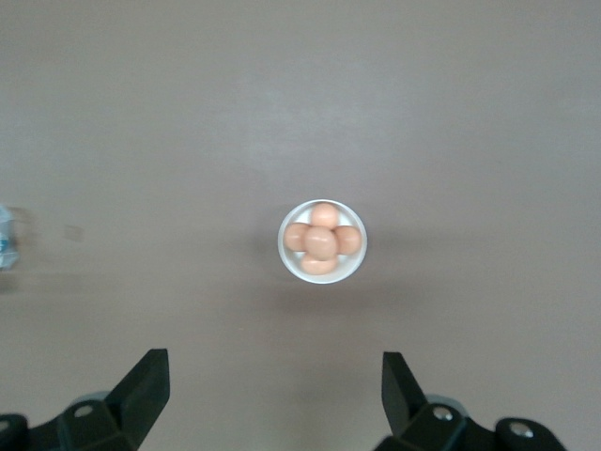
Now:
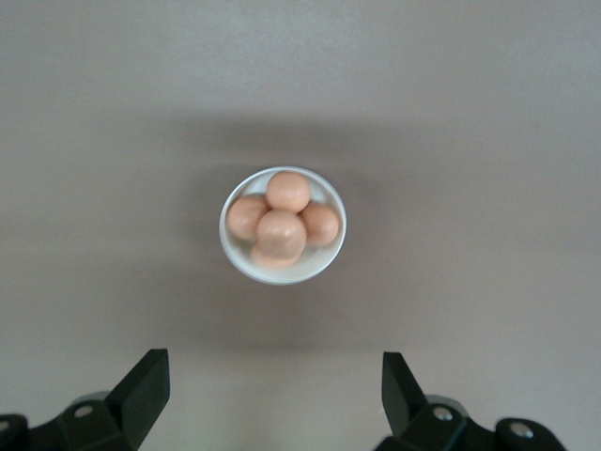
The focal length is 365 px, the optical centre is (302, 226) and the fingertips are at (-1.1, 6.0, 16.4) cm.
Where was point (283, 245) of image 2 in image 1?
[321, 248]
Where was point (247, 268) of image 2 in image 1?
[296, 273]
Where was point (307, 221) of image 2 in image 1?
[338, 235]
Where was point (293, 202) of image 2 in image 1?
[327, 221]
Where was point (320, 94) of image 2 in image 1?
[342, 154]
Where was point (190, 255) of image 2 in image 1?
[258, 271]
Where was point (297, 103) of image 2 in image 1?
[327, 161]
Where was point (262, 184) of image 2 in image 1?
[307, 215]
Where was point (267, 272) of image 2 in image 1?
[310, 276]
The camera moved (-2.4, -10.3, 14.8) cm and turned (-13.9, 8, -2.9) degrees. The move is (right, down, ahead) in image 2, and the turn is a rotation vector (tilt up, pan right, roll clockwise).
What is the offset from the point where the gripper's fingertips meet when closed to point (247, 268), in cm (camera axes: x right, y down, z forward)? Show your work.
Match in image 1: (296, 273)
Lens distortion: small
With the camera's turn undone = (296, 273) rotated by (13.9, -8, 2.9) degrees = (244, 182)
Shift in y = 182 − 268 = -86 px
Pixels from centre = 182 − 226 = -44 px
Depth = (focal length × move down − pixels from centre × move ahead) ÷ shift = (365 × (-10.3) − (-44) × 14.8) ÷ (-86) = (-3759.5 − (-651.2)) ÷ (-86) = -3108.3 ÷ (-86) = 36.1 cm
Right of the camera = (x − centre x) × depth ÷ focal length = (247 − 302) × 36.1 ÷ 365 = -5.4 cm
Down from the camera = (y − centre y) × depth ÷ focal length = (268 − 226) × 36.1 ÷ 365 = 4.2 cm
Offset = (right, down, depth) − fingertips = (-5.4, 4.2, 36.1) − (-1.1, 6.0, 16.4) = (-4.3, -1.8, 19.7) cm
Between the fingers? no
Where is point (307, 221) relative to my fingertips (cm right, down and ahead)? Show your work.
Match in image 1: (338, 235)
Lens distortion: small
With the camera's turn undone = (338, 235) rotated by (13.9, -8, 2.9) degrees = (289, 146)
Shift in y = 146 − 221 = -75 px
Pixels from centre = 146 − 226 = -80 px
Depth = (focal length × move down − pixels from centre × move ahead) ÷ shift = (365 × (-10.3) − (-80) × 14.8) ÷ (-75) = (-3759.5 − (-1184)) ÷ (-75) = -2575.5 ÷ (-75) = 34.3 cm
Right of the camera = (x − centre x) × depth ÷ focal length = (307 − 302) × 34.3 ÷ 365 = 0.5 cm
Down from the camera = (y − centre y) × depth ÷ focal length = (221 − 226) × 34.3 ÷ 365 = -0.5 cm
Offset = (right, down, depth) − fingertips = (0.5, -0.5, 34.3) − (-1.1, 6.0, 16.4) = (1.6, -6.5, 17.9) cm
Between the fingers? no
